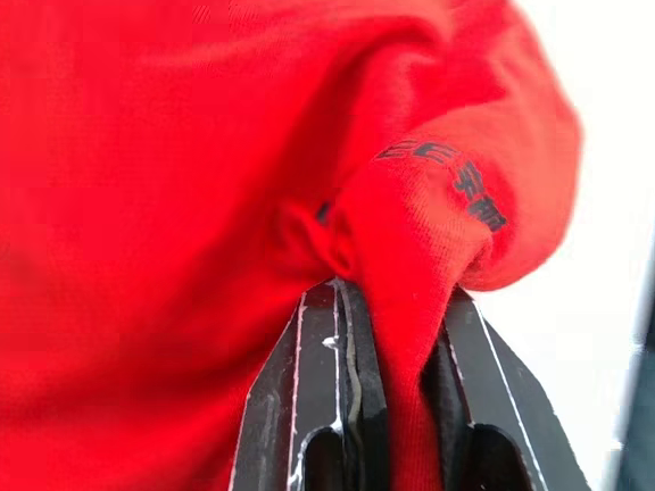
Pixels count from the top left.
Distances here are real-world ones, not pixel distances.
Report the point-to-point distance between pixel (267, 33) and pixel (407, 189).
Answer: approx. 2 inches
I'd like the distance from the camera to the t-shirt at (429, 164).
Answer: approx. 3 inches
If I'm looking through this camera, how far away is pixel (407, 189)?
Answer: approx. 3 inches
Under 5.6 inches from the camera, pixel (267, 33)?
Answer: yes
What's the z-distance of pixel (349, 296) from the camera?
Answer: approx. 3 inches
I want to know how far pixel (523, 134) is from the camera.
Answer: approx. 4 inches
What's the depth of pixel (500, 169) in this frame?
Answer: approx. 3 inches
